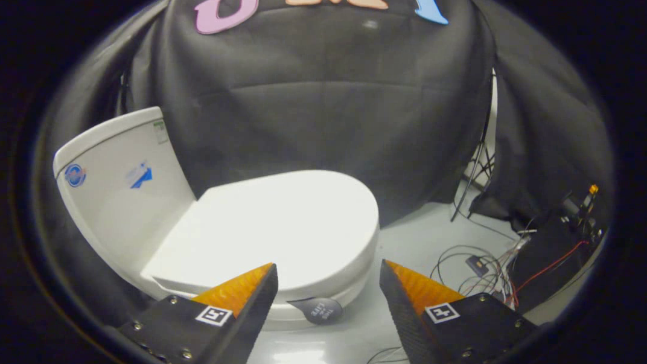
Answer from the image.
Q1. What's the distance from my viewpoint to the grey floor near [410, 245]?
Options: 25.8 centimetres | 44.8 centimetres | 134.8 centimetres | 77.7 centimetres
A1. 77.7 centimetres

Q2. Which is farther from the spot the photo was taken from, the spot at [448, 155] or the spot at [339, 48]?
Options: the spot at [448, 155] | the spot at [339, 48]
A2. the spot at [448, 155]

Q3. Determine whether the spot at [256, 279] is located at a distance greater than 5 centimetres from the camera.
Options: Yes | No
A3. Yes

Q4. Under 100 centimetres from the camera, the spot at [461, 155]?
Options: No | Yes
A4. Yes

